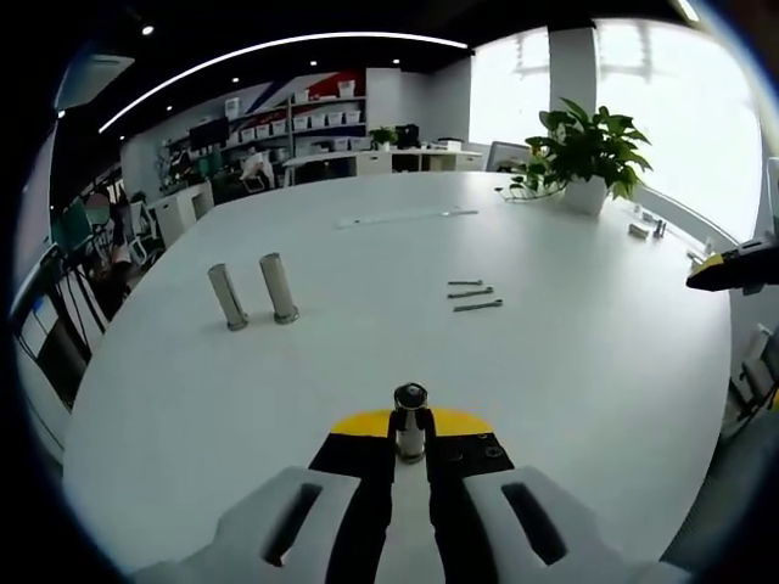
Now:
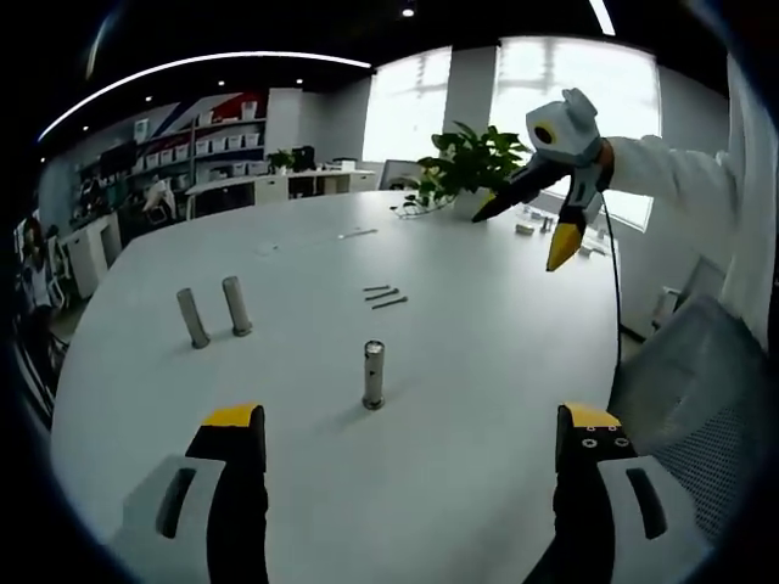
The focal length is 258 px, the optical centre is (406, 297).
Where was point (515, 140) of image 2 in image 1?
[629, 125]
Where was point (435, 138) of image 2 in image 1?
[542, 115]
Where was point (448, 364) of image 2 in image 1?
[533, 411]
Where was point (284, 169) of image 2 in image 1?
[387, 146]
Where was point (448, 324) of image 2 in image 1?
[547, 347]
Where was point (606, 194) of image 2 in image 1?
[713, 203]
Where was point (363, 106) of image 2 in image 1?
[465, 87]
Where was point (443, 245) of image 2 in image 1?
[552, 237]
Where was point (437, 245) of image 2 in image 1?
[545, 236]
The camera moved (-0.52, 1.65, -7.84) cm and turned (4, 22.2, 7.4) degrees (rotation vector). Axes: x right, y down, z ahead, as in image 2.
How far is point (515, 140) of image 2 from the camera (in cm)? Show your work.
Same point in image 1: (629, 125)
Lens distortion: too large to triangulate
Estimated depth ≈ 67.7 cm
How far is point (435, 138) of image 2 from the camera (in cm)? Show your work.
Same point in image 1: (542, 115)
Lens distortion: too large to triangulate
Estimated depth ≈ 80.3 cm
